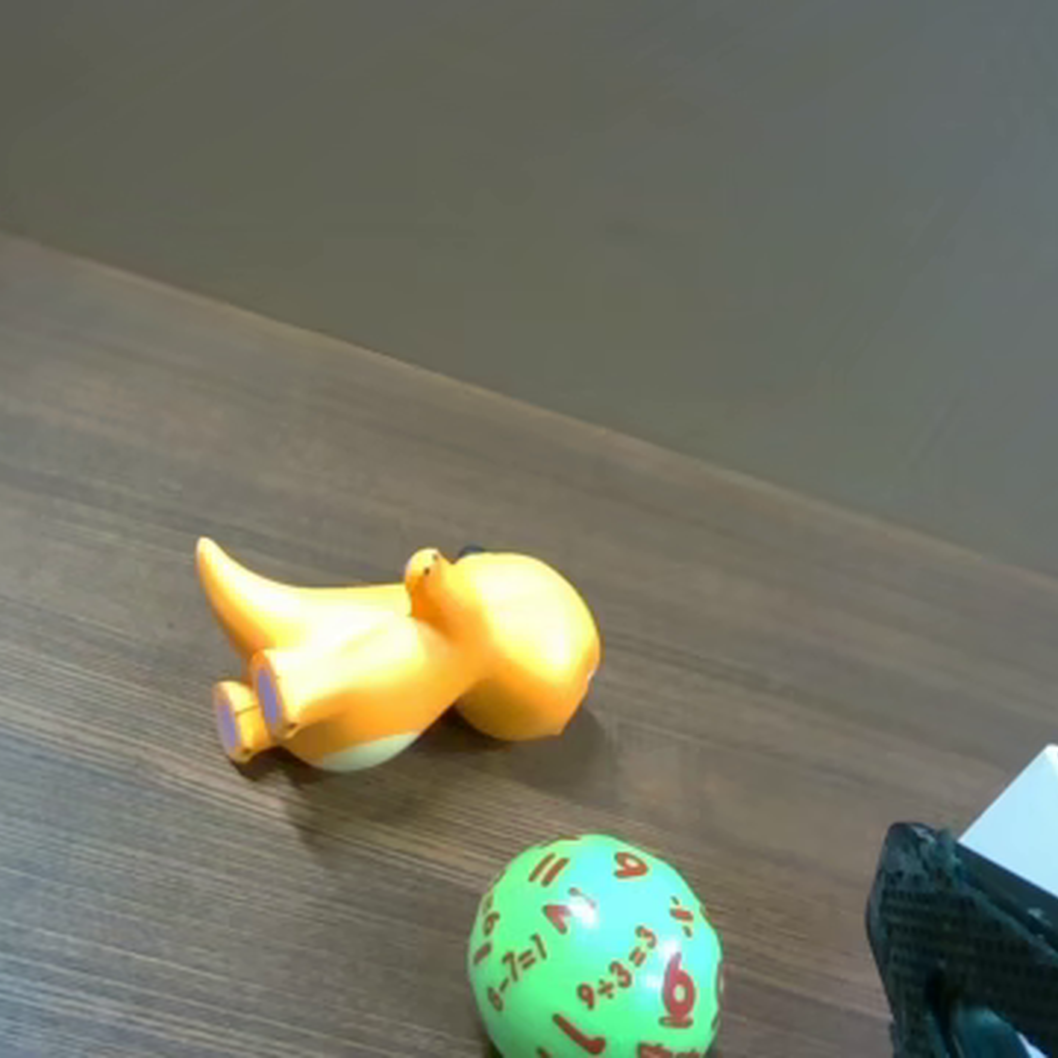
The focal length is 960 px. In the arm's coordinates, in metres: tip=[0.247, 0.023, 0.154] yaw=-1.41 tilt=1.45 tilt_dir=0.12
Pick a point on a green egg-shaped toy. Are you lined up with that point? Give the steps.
Green egg-shaped toy: at (598, 971)
Going straight down, the gripper lands: below the picture
Gap right in the picture: about 0.077 m
Gap up in the picture: about 0.069 m
Picture right, in the arm's axes = (cos(yaw), sin(yaw)) = (cos(-1.41), sin(-1.41)) = (0.160, -0.987)
Picture up, in the arm's axes = (-sin(yaw), cos(yaw)) = (0.987, 0.160)
Move = gap right * picture right + gap up * picture up = 0.077 * (0.160, -0.987) + 0.069 * (0.987, 0.160) = (0.080, -0.065) m
Target = tip + move = (0.247, 0.023) + (0.080, -0.065) = (0.327, -0.042) m
Distance to move = sqrt(0.080^2 + (-0.065)^2) = 0.103 m
Lined up (within 0.02 m)? 0.103 >= 0.02, so no
